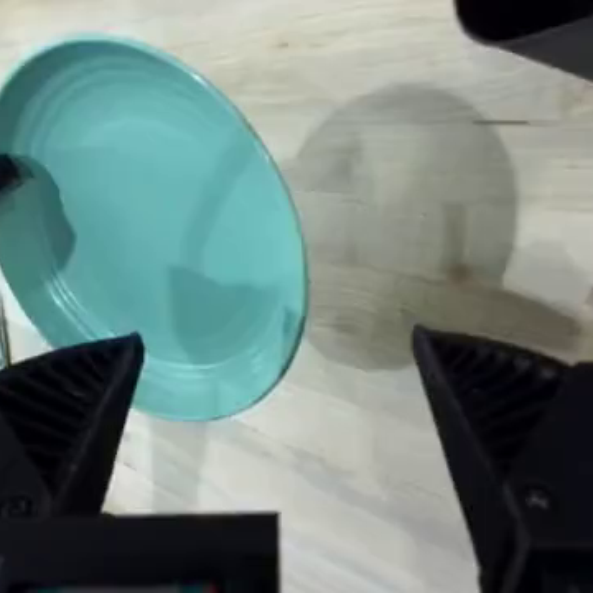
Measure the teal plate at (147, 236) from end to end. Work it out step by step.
True size ≈ 16.7 cm
Opposite edges: (53, 48), (235, 412)
Size in pixels = √((235 - 53)² + (412 - 48)²) = 407 px
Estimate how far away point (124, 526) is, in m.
0.103
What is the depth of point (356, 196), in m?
0.394
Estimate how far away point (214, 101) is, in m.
0.215
